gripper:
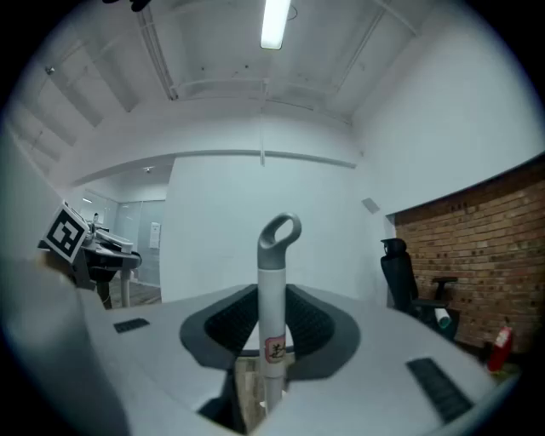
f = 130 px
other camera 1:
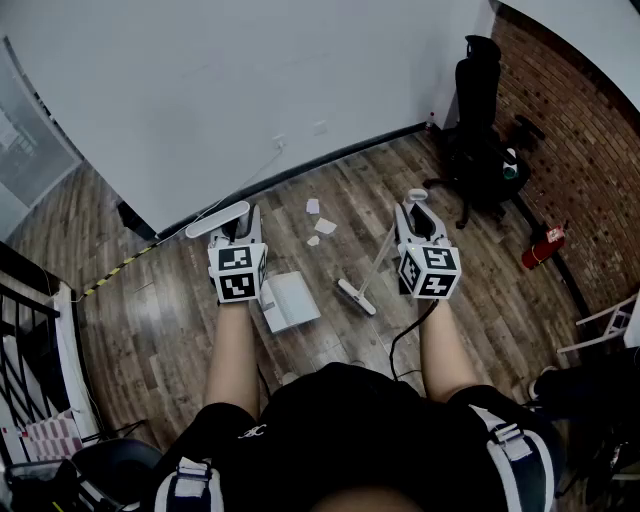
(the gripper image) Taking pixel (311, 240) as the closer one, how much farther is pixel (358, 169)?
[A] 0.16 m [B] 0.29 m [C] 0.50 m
[B] 0.29 m
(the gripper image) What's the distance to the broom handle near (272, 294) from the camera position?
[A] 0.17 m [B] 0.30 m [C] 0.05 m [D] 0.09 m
[D] 0.09 m
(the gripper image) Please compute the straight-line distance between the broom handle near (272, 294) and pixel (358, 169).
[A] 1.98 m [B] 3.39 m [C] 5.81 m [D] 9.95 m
[A] 1.98 m
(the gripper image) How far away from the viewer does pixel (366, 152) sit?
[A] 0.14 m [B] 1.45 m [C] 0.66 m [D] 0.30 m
[B] 1.45 m
